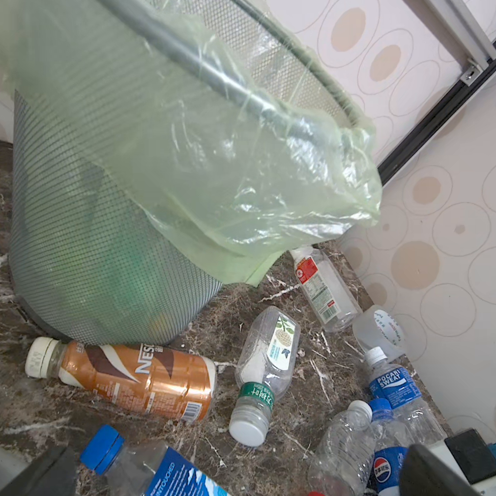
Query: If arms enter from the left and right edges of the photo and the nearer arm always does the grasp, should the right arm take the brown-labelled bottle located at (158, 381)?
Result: no
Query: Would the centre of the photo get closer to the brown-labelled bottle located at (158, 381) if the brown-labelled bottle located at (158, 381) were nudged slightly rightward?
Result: yes
